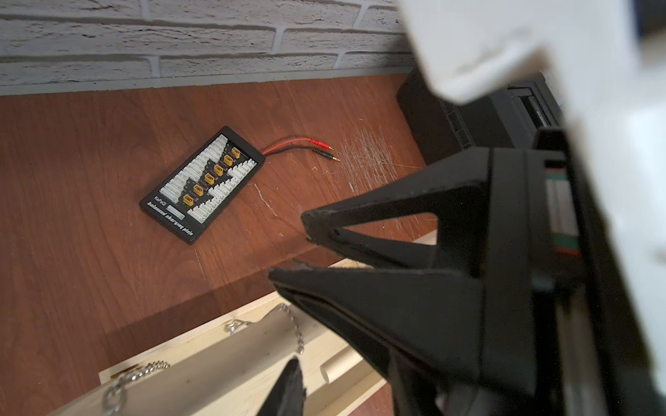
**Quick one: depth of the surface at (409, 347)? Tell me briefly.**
7 cm or so.

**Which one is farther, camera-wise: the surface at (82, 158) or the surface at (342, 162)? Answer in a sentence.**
I think the surface at (342, 162).

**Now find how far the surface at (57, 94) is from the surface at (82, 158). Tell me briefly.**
~8 cm

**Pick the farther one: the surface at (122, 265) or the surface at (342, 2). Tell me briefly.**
The surface at (342, 2), I'd say.

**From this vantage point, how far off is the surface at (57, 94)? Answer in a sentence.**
I'd estimate 35 cm.

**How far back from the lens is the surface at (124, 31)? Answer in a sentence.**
The depth is 35 cm.

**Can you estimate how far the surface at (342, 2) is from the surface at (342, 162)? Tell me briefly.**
Around 23 cm, point to point.

